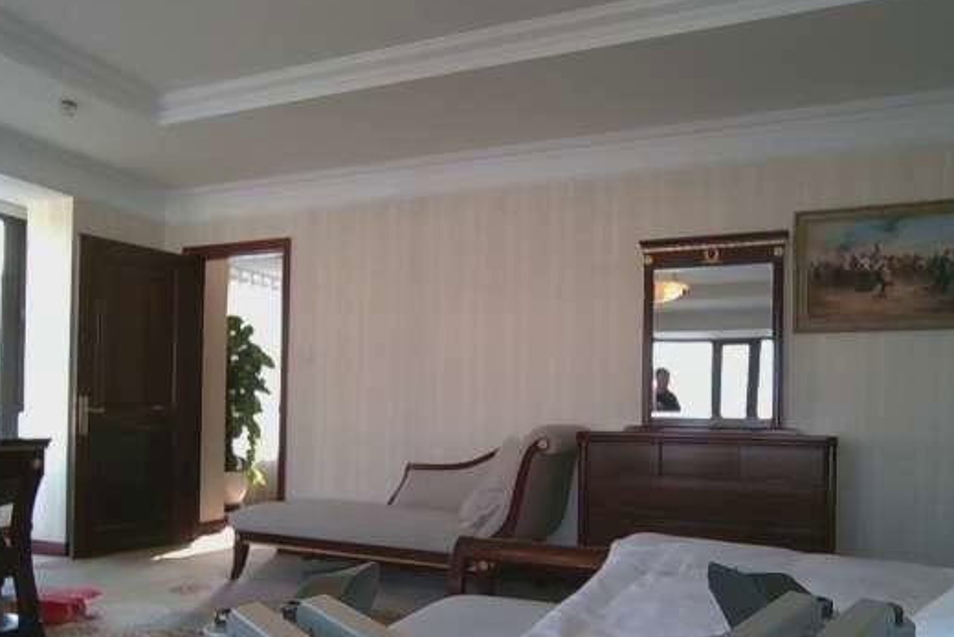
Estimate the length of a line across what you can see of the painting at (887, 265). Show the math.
True size ≈ 58.8 cm
Edge pixels: (886, 206), (889, 329)
Size in the image = √((889 − 886)² + (329 − 206)²) = 123 px
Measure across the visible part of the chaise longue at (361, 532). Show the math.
True size ≈ 192.5 cm
Edge pixels: (231, 568), (571, 476)
Size in the image = √((571 − 231)² + (568 − 476)²) = 352 px
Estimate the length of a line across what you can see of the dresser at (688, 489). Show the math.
True size ≈ 112.2 cm
Edge pixels: (579, 488), (834, 491)
Size in the image = √((834 − 579)² + (491 − 488)²) = 255 px
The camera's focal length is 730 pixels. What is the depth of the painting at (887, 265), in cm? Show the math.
Depth = focal length × true size / size in the image = 730 × 58.8 / 123 = 349.0 cm
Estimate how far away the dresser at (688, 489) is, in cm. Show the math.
Depth = focal length × true size / size in the image = 730 × 112.2 / 255 = 321.2 cm
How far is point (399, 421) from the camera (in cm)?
438.3
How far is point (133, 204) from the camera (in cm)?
478.1
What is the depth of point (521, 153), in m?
4.093
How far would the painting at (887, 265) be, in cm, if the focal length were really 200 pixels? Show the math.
Depth = focal length × true size / size in the image = 200 × 58.8 / 123 = 95.6 cm
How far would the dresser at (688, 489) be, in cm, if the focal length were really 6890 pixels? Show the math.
Depth = focal length × true size / size in the image = 6890 × 112.2 / 255 = 3031.6 cm
